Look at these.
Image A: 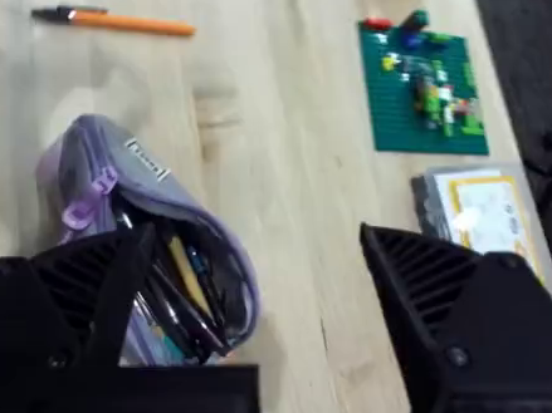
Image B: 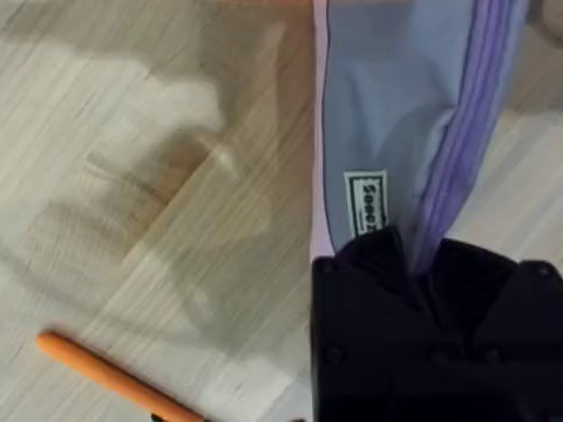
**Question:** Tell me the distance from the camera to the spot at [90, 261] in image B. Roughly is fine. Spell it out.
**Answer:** two hundred thirty-nine millimetres

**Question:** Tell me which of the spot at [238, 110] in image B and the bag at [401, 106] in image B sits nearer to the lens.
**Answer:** the bag at [401, 106] in image B

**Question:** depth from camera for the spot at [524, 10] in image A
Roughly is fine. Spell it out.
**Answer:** two thousand fifty-four millimetres

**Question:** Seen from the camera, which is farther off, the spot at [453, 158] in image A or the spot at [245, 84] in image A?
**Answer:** the spot at [453, 158] in image A

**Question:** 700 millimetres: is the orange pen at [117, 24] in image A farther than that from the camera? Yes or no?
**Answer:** no

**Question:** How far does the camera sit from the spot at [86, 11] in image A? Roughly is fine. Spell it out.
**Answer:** four hundred five millimetres

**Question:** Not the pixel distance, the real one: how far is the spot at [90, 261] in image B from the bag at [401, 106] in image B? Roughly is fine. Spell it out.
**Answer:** one hundred eighty-two millimetres

